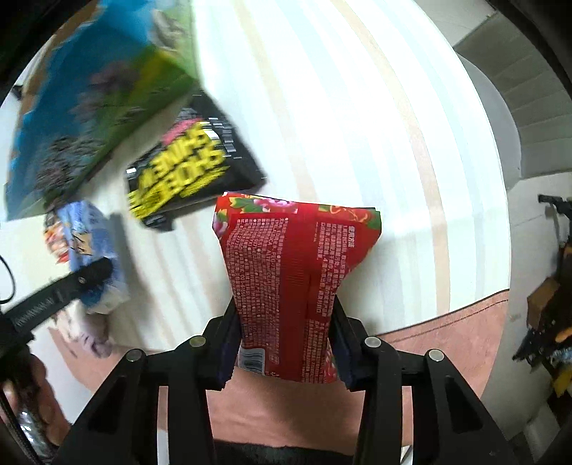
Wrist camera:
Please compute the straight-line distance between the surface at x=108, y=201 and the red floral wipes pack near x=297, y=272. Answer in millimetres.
210mm
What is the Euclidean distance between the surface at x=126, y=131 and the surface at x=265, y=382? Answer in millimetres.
257mm
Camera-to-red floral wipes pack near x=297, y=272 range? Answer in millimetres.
82mm
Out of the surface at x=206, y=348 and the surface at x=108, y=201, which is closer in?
the surface at x=206, y=348
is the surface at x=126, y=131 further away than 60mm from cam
yep
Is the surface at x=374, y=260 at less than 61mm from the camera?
nope
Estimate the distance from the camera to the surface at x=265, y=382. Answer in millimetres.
167mm
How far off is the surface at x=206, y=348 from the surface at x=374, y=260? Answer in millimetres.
107mm
